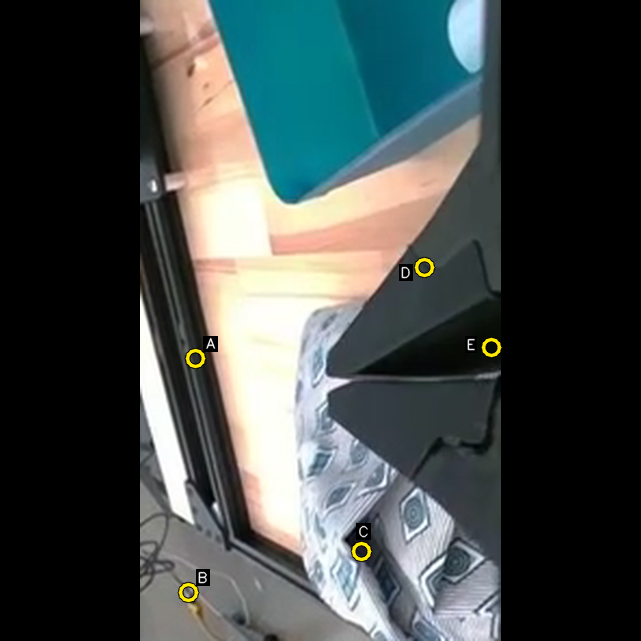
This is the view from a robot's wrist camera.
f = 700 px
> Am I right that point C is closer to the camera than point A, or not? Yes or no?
Yes.
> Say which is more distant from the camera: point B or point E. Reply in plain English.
The more distant is point B.
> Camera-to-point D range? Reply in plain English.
Around 3.0 inches.
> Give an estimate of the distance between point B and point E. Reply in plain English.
Around 134.2 inches.
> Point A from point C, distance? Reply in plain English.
I'd say 12.9 inches.
